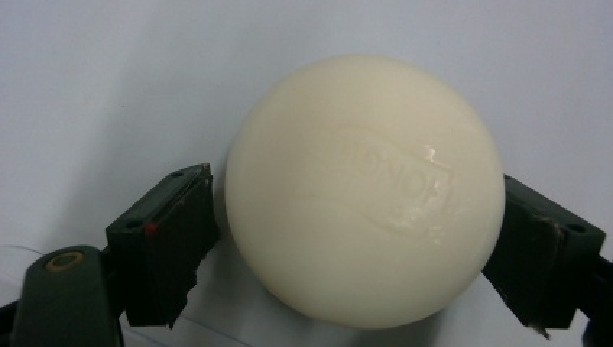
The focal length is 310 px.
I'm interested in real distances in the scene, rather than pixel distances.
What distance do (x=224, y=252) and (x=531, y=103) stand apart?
11.9 cm

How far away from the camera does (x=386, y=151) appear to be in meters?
0.067

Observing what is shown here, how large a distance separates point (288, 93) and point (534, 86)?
96 mm

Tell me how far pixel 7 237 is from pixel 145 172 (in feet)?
0.164

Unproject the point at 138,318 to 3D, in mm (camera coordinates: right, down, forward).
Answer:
(-35, 30, 64)

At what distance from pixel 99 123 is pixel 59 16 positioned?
0.045 m

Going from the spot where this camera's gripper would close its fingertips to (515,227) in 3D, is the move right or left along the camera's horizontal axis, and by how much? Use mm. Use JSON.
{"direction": "right", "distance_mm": 40}

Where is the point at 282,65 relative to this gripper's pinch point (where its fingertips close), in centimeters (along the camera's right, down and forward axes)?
(-1.8, -4.7, 0.0)

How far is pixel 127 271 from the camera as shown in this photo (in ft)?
0.202

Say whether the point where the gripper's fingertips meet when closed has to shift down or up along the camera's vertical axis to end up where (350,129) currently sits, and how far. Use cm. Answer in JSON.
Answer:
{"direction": "up", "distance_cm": 1.8}

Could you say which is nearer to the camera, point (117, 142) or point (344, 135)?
point (344, 135)

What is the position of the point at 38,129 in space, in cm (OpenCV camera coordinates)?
(-9.5, -1.6, 11.0)

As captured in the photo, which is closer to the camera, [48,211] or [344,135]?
[344,135]

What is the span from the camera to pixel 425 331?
0.102m

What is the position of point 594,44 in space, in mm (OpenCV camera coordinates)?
(105, -47, 114)

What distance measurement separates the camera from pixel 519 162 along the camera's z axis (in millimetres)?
109

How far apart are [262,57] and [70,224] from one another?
0.088 metres

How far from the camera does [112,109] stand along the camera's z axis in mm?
111

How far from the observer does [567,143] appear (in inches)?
4.31

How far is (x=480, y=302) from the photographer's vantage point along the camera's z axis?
10.3 cm

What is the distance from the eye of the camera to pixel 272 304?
103 millimetres

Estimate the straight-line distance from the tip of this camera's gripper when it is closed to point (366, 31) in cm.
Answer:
6.1

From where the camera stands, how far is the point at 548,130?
4.34 inches

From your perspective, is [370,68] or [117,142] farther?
[117,142]
